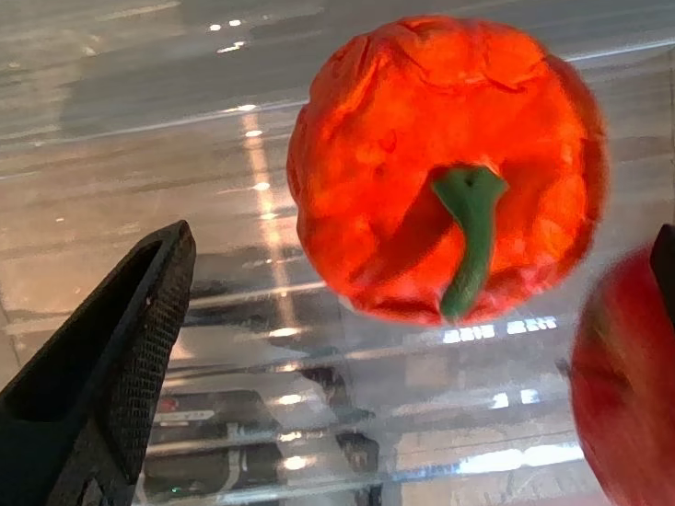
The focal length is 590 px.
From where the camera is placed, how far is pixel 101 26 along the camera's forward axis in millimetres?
225

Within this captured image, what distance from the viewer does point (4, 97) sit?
23.0 cm

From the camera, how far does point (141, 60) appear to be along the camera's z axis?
0.226 meters

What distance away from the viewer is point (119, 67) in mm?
226

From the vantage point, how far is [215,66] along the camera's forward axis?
220mm

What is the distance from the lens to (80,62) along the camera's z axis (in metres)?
0.228
